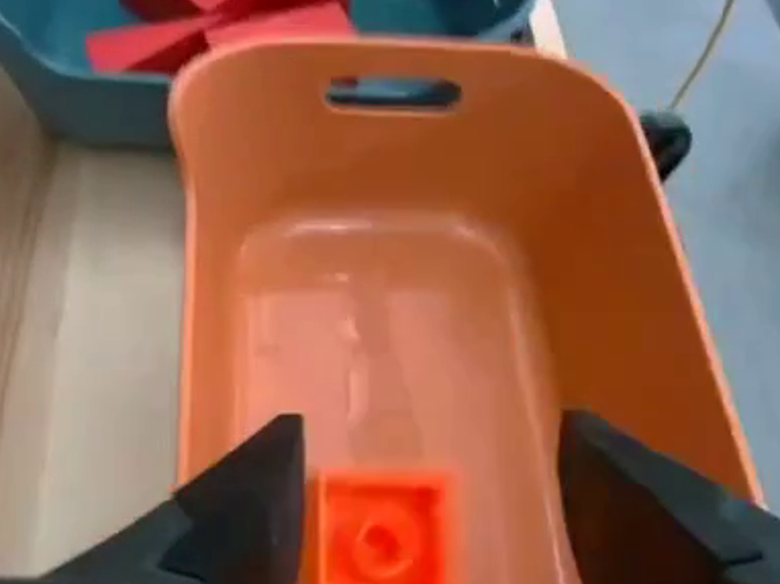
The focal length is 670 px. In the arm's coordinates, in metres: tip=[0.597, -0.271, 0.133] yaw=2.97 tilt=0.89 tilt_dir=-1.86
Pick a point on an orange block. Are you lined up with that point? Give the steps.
Orange block: pixel (382, 546)
Spot straight below the gripper: (342, 577)
Gap right in the image ≈ 0.007 m
Gap up in the image ≈ 0.003 m
Image right, in the arm's axes = (cos(yaw), sin(yaw)) = (cos(2.97), sin(2.97)) = (-0.985, 0.171)
Image up, in the arm's axes = (-sin(yaw), cos(yaw)) = (-0.171, -0.985)
Move = gap right · image right + gap up · image up = 0.007 · (-0.985, 0.171) + 0.003 · (-0.171, -0.985) = (-0.007, -0.002) m
New position = tip + move = (0.597, -0.271) + (-0.007, -0.002) = (0.590, -0.273) m
Distance to move = √((-0.007)² + (-0.002)²) = 0.007 m
Lined up (within 0.02 m)? 0.007 < 0.02, so yes
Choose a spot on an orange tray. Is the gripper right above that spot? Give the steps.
Orange tray: pixel (623, 309)
Spot straight below the gripper: (342, 577)
Gap right in the image ≈ 0.080 m
Gap up in the image ≈ 0.073 m
Image right, in the arm's axes = (cos(yaw), sin(yaw)) = (cos(2.97), sin(2.97)) = (-0.985, 0.171)
Image up, in the arm's axes = (-sin(yaw), cos(yaw)) = (-0.171, -0.985)
Move = gap right · image right + gap up · image up = 0.080 · (-0.985, 0.171) + 0.073 · (-0.171, -0.985) = (-0.091, -0.058) m
New position = tip + move = (0.597, -0.271) + (-0.091, -0.058) = (0.506, -0.329) m
Distance to move = √((-0.091)² + (-0.058)²) = 0.108 m
Lined up (within 0.02 m)? 0.108 ≥ 0.02, so no
